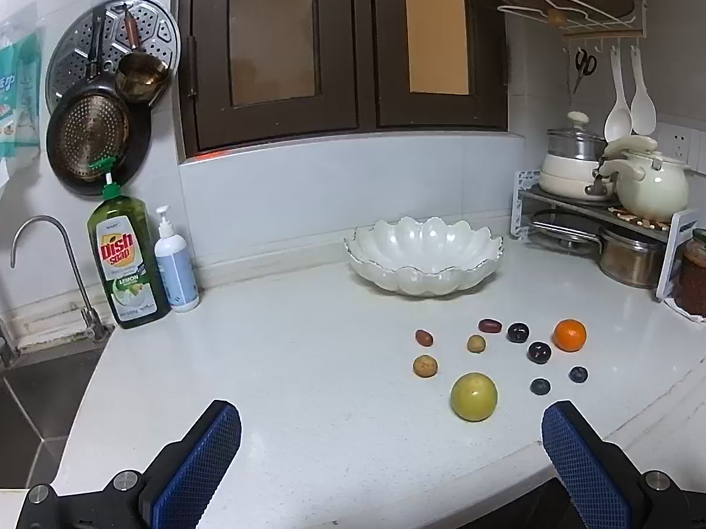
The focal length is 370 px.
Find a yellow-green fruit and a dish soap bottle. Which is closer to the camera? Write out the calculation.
Yellow-green fruit: at (472, 393), depth ≈ 33.7 cm
Dish soap bottle: at (119, 237), depth ≈ 46.3 cm
Depths: 33.7 < 46.3
Closer: yellow-green fruit
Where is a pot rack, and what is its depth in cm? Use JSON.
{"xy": [684, 221], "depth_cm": 47.8}
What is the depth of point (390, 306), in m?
0.57
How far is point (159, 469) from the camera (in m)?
0.07
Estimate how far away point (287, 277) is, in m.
0.68
